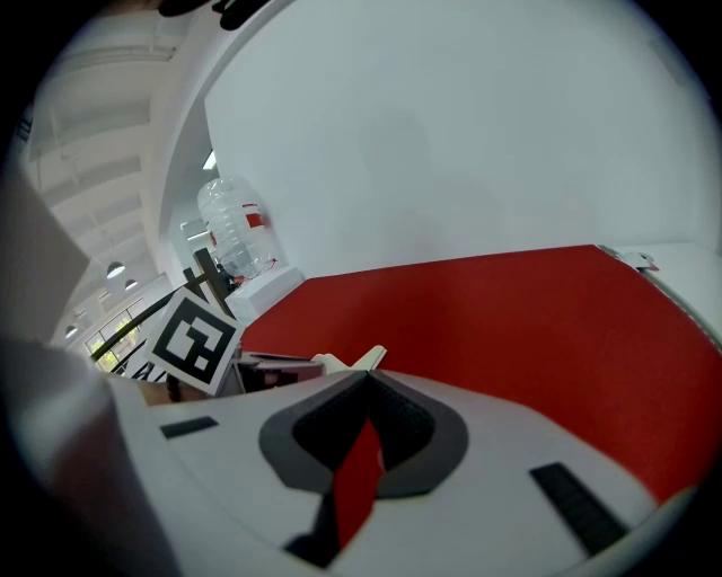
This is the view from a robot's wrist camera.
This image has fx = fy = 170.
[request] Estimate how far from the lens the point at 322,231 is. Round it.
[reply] 66 centimetres
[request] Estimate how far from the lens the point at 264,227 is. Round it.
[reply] 70 centimetres
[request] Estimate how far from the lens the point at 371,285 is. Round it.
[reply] 53 centimetres
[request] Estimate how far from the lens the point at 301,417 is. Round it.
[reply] 5 centimetres
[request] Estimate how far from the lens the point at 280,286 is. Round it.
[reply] 70 centimetres
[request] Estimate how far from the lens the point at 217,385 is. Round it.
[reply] 10 centimetres
